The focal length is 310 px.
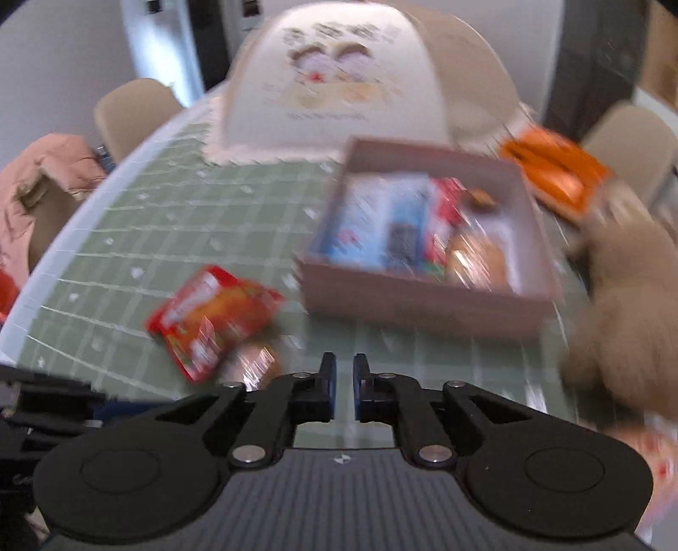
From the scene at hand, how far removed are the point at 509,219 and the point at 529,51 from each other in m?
1.90

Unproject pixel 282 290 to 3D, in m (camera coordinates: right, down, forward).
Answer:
(-0.054, 0.005, 0.287)

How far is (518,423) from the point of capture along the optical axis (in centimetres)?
6.2

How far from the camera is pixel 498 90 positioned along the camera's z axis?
510 millimetres

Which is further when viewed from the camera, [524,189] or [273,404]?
[524,189]

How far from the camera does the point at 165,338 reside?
0.24 m

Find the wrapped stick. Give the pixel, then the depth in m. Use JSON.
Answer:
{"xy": [254, 361], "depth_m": 0.236}

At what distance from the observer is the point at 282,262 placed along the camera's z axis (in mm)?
307

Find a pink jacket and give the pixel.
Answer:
(38,181)

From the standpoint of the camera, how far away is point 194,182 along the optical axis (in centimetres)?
42.0

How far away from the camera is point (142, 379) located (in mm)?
233

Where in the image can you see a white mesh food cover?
(339, 76)

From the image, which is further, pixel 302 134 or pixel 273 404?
pixel 302 134

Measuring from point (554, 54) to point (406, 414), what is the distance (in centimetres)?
222.4

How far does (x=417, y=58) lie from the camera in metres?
0.36

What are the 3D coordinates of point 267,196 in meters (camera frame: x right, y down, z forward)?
(-0.093, -0.111, 0.378)

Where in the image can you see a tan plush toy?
(626, 297)

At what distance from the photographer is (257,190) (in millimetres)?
390

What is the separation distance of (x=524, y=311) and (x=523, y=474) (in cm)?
18.6

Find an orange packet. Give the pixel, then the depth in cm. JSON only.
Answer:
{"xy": [555, 170], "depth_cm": 31.6}

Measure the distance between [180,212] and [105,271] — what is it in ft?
0.43

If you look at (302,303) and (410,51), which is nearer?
(302,303)
